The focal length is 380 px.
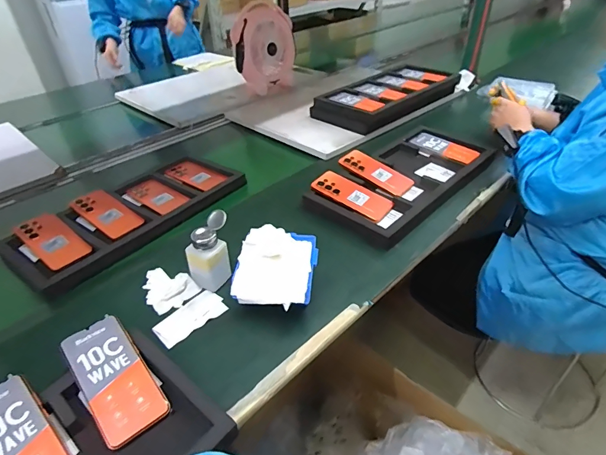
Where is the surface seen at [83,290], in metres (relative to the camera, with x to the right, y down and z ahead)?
(-0.371, 0.108, 0.637)

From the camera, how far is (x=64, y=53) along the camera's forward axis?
7.054ft

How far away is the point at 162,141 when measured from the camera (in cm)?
112.7

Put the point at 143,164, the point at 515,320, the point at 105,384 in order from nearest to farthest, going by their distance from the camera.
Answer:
the point at 105,384 < the point at 515,320 < the point at 143,164

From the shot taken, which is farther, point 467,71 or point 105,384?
point 467,71

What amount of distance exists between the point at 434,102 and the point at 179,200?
0.854 meters

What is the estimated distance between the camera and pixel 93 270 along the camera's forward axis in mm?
662

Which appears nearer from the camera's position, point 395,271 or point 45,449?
point 45,449

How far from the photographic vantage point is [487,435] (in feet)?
2.157

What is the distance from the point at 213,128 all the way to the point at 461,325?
0.991m

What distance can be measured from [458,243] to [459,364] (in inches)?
15.87

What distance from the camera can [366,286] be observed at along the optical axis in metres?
0.666

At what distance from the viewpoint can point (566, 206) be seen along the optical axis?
29.11 inches

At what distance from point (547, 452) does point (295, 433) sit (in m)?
0.698

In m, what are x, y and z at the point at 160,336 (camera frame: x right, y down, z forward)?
(-0.212, 0.164, 0.558)

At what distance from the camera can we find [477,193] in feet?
2.818

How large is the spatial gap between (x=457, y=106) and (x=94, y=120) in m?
1.239

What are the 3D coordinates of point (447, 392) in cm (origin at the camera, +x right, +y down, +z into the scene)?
(46.6, 53.4, 120.5)

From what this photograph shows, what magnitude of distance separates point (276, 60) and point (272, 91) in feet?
0.321

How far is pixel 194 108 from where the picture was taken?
1.311m

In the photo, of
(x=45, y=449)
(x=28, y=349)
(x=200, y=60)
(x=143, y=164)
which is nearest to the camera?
(x=45, y=449)

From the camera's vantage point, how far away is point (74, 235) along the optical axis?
723 millimetres

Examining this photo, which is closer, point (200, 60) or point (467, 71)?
point (467, 71)
